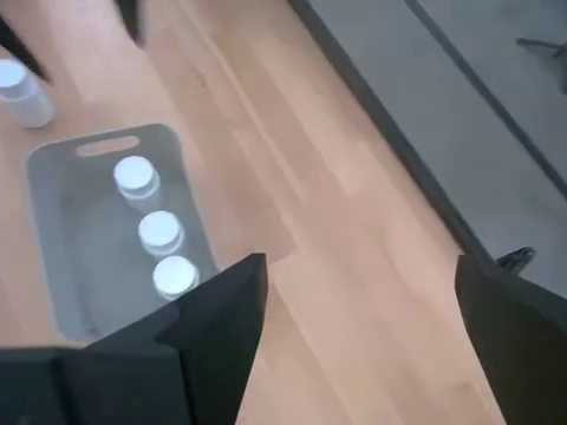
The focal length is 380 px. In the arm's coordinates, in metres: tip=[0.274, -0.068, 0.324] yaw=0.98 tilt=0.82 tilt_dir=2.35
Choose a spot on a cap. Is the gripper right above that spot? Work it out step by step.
Cap: pixel (177, 273)
Going straight down, the gripper lands at: (276, 360)
Offset right in the picture ≈ -0.104 m
Offset up in the picture ≈ 0.070 m
Picture right, in the arm's axes = (cos(yaw), sin(yaw)) = (cos(0.98), sin(0.98)) = (0.557, 0.830)
Picture up, in the arm's axes = (-sin(yaw), cos(yaw)) = (-0.830, 0.557)
Move = offset right × picture right + offset up × picture up = -0.104 × (0.557, 0.830) + 0.070 × (-0.830, 0.557) = (-0.116, -0.047) m
Target = tip + move = (0.274, -0.068) + (-0.116, -0.047) = (0.158, -0.115) m
Distance to move = √((-0.116)² + (-0.047)²) = 0.125 m
Lined up (within 0.02 m)? 0.125 ≥ 0.02, so no
